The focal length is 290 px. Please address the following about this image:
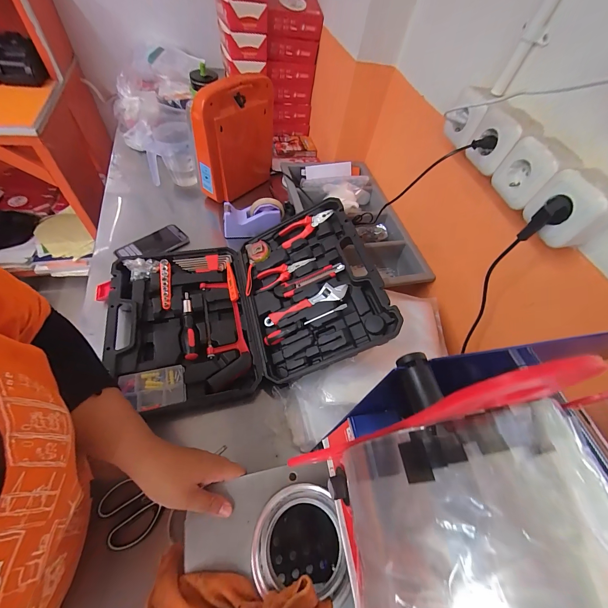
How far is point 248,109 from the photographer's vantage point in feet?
2.54

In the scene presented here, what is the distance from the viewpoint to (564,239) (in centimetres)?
38.2

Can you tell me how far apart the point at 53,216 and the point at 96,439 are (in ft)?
5.74

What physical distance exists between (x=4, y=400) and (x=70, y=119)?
1.67 meters

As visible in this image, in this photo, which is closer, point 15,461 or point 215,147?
point 15,461

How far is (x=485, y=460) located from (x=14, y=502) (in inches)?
12.80

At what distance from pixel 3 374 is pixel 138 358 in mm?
340

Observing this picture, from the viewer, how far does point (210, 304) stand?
0.64 meters

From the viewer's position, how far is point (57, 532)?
259 millimetres

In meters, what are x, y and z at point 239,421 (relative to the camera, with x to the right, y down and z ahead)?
(-0.126, 0.227, 0.551)

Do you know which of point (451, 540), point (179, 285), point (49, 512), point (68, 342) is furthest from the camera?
point (179, 285)

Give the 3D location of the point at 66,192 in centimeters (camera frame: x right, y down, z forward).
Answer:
(-94.4, -44.2, 113.1)

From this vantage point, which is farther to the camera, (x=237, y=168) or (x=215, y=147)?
(x=237, y=168)

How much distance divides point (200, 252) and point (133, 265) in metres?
0.15

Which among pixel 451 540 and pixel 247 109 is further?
pixel 247 109

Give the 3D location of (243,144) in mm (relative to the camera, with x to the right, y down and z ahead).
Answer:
(-194, -508, 906)

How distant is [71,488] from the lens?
0.28 metres

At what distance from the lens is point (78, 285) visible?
1418mm

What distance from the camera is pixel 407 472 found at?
0.345ft

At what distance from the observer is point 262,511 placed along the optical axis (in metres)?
0.35

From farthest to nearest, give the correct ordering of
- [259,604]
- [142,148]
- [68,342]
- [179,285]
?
[142,148]
[179,285]
[68,342]
[259,604]

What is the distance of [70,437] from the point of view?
10.76 inches

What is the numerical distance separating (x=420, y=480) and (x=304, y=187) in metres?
0.82
